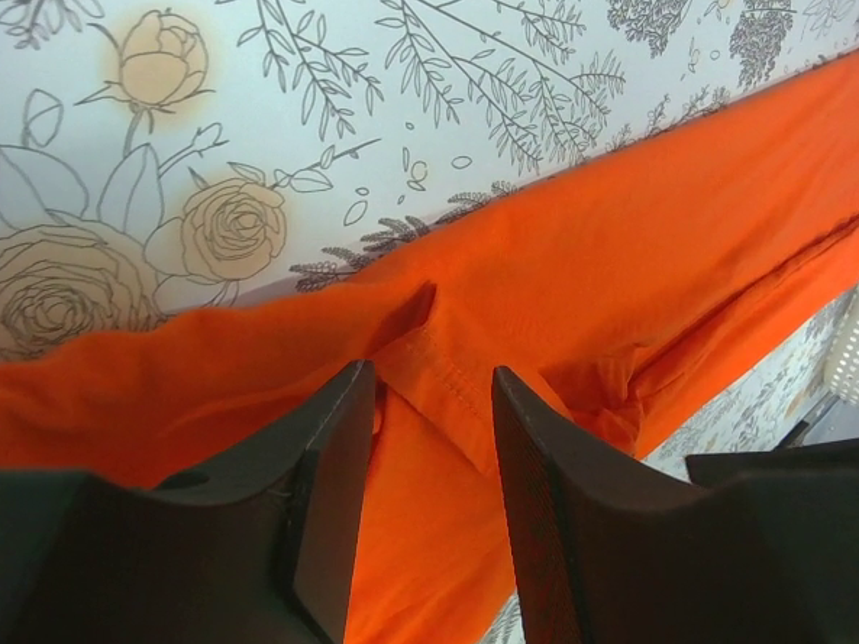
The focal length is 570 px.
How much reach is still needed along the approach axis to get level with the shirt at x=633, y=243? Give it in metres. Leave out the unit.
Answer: 0.102
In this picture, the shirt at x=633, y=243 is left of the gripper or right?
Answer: right
